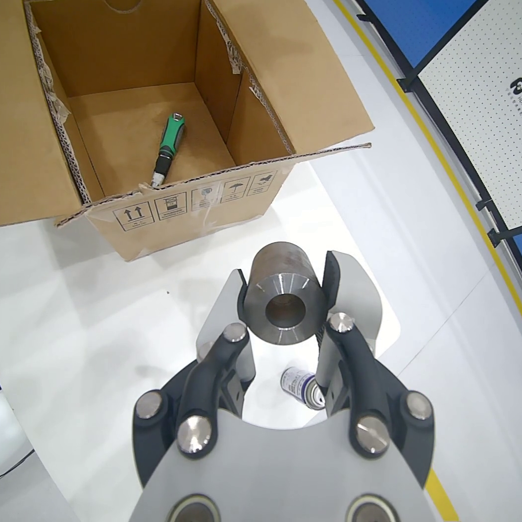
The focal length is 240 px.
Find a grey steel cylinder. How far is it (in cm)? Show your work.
Pixel: (285, 301)
Edges: (244, 310), (317, 279)
Size in pixels = √((317 − 244)² + (310 − 279)²) = 79 px
Real size ≈ 3.4 cm
Distance = focal length × real size / size in pixels = 240 × 3.4 / 79 = 10.3 cm
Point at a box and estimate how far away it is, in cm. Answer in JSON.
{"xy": [85, 85], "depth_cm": 36.2}
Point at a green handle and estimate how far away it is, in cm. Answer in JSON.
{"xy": [173, 132], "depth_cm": 39.0}
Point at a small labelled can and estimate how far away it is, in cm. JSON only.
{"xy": [298, 383], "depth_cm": 33.0}
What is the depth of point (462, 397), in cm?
132.0
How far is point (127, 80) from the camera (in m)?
0.390
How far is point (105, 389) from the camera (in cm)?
30.8
